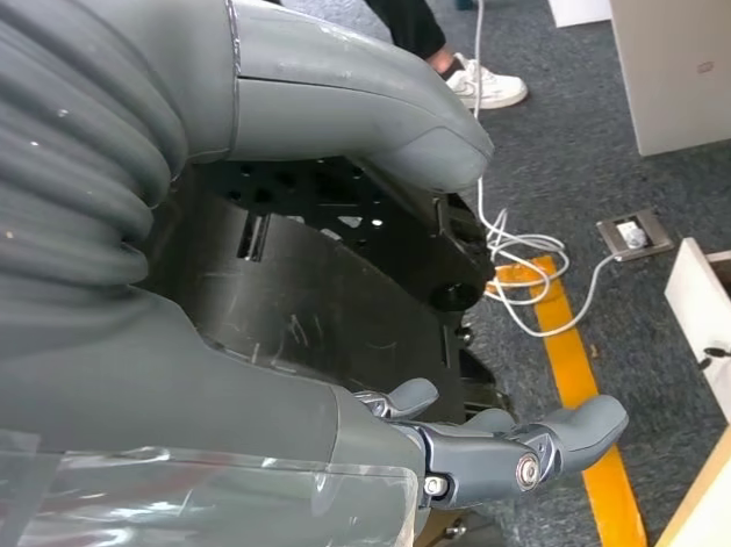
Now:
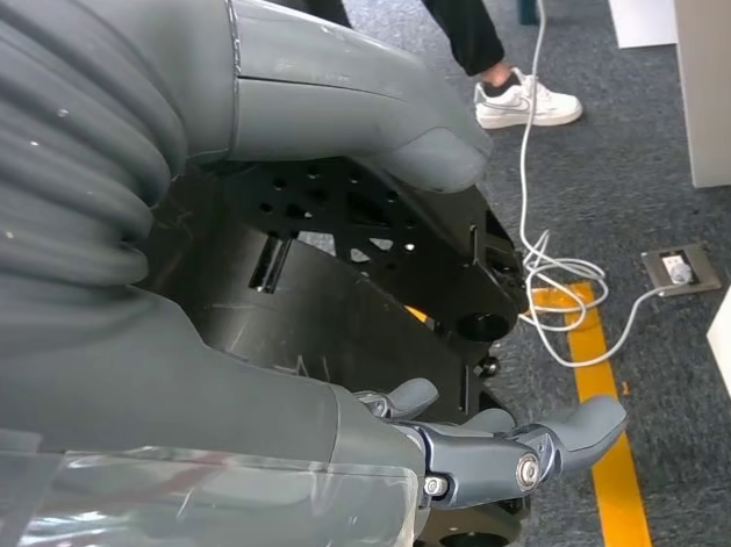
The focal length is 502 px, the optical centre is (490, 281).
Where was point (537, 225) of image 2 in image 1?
[494, 205]
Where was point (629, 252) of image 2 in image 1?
[585, 223]
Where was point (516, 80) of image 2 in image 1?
[459, 65]
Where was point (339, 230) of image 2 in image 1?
[309, 211]
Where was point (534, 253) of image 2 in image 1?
[494, 232]
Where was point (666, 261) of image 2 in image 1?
[621, 228]
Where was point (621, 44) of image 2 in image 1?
[558, 24]
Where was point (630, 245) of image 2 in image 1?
[585, 216]
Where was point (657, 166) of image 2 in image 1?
[603, 139]
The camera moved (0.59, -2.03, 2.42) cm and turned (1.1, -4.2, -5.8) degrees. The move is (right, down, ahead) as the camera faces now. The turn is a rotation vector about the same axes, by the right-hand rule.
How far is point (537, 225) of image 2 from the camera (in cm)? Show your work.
Same point in image 1: (494, 205)
Lens distortion: small
Without the rotation = (494, 205) rotated by (-1.1, 4.2, 5.8) degrees = (538, 217)
Shift in y = 217 − 225 = -8 px, too small to triangulate
Estimated depth ≈ 119.5 cm
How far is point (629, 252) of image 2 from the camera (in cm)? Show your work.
Same point in image 1: (585, 223)
Lens distortion: small
Without the rotation = (585, 223) rotated by (-1.1, 4.2, 5.8) degrees = (628, 244)
Shift in y = 244 − 252 = -8 px, too small to triangulate
Estimated depth ≈ 110.7 cm
